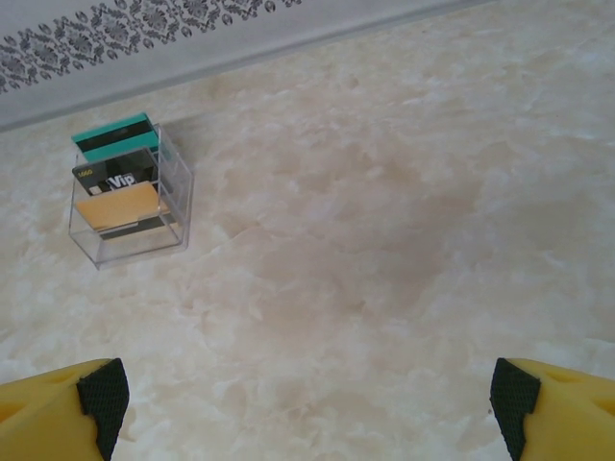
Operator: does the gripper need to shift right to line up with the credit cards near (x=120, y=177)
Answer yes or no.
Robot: no
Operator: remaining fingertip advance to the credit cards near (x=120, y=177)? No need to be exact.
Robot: 30 centimeters
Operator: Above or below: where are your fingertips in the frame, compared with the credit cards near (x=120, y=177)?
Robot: below
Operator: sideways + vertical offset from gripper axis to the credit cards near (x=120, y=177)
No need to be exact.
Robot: left by 19 centimeters, then down by 4 centimeters
